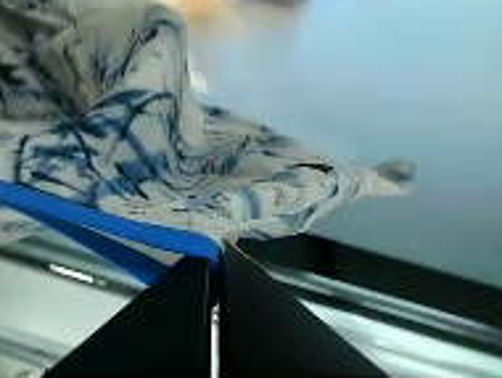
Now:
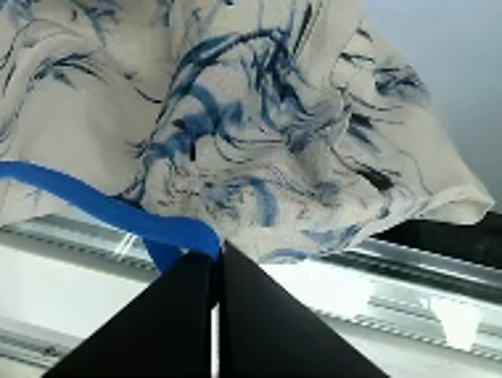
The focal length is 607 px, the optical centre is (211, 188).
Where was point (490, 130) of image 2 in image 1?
[379, 207]
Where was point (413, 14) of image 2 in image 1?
[327, 126]
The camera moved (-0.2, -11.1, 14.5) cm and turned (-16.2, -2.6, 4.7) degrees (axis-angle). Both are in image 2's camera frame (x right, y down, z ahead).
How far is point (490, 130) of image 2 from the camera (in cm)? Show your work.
In image 1: (379, 207)
Lens distortion: small
With the camera's turn undone = (379, 207) rotated by (16.2, 2.6, -4.7) degrees = (410, 15)
Shift in y = 15 - 130 = -115 px
Pixels from centre = 15 - 188 = -173 px
Depth = (focal length * move down - pixels from centre * move ahead) / shift = (607 * (-11.1) - (-173) * 14.5) / (-115) = (-6737.7 - (-2508.5)) / (-115) = -4229.2 / (-115) = 36.8 cm
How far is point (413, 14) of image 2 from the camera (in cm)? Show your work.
In image 1: (327, 126)
Lens distortion: small
With the camera's turn undone = (327, 126) rotated by (16.2, 2.6, -4.7) degrees = (353, -71)
Shift in y = -71 - 14 = -85 px
Pixels from centre = -71 - 188 = -259 px
Depth = (focal length * move down - pixels from centre * move ahead) / shift = (607 * (-11.1) - (-259) * 14.5) / (-85) = (-6737.7 - (-3755.5)) / (-85) = -2982.2 / (-85) = 35.1 cm
